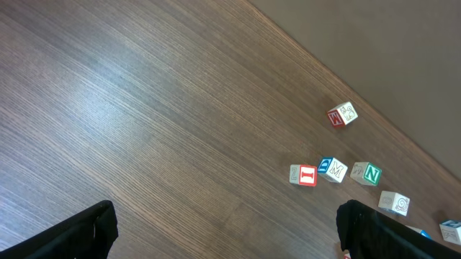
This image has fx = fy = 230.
> If I wanted my jaws lined up with the topmost cube, how far would I slide sideways? Tell me briefly.
Something like 18.1 centimetres right.
> Teleop check — nudging the hand 20 centimetres forward, would it still be short of the topmost cube? Yes or no?
Yes.
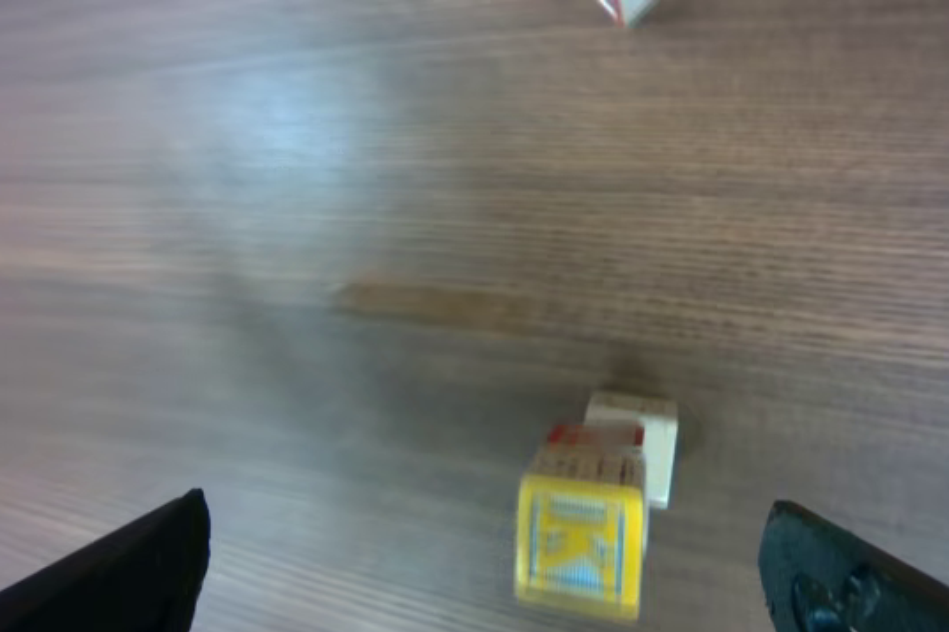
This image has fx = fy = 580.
> If I wanted my jaws lined up with the yellow-faced cube, how far would I slide sideways? Tell me briefly.
Something like 2.3 centimetres right.
> Teleop check — nudging the hand 1.5 centimetres forward, would it still be short of the yellow-faced cube? Yes or no?
Yes.
